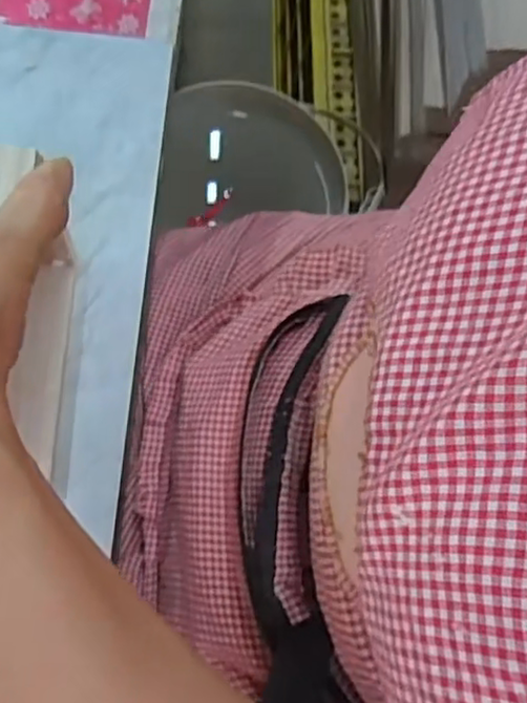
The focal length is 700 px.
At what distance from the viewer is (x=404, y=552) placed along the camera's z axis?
0.185 metres

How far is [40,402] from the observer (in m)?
0.373

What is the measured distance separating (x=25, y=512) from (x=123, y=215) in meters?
0.248

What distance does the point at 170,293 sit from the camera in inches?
19.92

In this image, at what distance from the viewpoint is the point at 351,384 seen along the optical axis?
279 mm

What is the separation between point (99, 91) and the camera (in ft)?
1.368

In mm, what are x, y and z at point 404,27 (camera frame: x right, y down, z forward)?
(134, -320, 686)

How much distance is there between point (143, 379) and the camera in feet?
1.619

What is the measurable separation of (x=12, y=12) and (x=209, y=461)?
0.319 metres

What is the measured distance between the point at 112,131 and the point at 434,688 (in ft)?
1.140

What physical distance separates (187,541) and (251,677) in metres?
0.075

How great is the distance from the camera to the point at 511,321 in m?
0.186

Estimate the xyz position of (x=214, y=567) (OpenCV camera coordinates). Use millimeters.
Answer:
(-29, 114, 381)

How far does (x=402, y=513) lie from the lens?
0.614 ft

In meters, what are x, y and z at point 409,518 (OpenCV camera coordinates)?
(0.036, 0.042, 0.185)

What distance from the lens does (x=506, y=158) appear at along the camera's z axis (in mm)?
204
